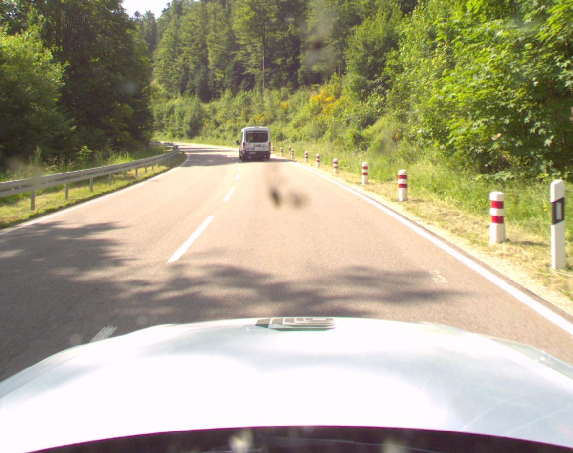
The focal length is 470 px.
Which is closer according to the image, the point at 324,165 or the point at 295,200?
the point at 295,200

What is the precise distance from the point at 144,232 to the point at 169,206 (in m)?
3.34

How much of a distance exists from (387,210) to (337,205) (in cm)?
127

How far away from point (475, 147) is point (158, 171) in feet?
58.2

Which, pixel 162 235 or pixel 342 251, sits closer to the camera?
pixel 342 251

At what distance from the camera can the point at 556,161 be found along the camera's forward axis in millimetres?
9458

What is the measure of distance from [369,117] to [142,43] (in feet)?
137

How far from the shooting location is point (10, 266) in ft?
20.9

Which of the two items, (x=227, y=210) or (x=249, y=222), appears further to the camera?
(x=227, y=210)

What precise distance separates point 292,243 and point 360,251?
3.53 ft

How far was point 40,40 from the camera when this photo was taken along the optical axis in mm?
25611

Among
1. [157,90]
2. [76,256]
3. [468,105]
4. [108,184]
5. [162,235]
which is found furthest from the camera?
[157,90]

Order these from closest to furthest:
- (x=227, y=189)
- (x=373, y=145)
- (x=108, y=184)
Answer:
(x=227, y=189)
(x=108, y=184)
(x=373, y=145)

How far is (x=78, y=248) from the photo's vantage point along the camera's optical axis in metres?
7.26

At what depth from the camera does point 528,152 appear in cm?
953

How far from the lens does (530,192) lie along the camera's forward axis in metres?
9.38

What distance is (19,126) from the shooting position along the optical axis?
20194 millimetres

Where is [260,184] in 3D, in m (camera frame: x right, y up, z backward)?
(-0.90, 1.46, -16.46)

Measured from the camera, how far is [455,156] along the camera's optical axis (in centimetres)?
1396

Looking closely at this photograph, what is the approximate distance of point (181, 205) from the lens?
454 inches

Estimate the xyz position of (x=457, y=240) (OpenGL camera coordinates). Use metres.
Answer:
(2.57, -0.18, -7.23)

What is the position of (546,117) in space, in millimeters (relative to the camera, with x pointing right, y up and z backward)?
(5328, 2200, -9413)

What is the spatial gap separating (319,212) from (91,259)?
491 centimetres
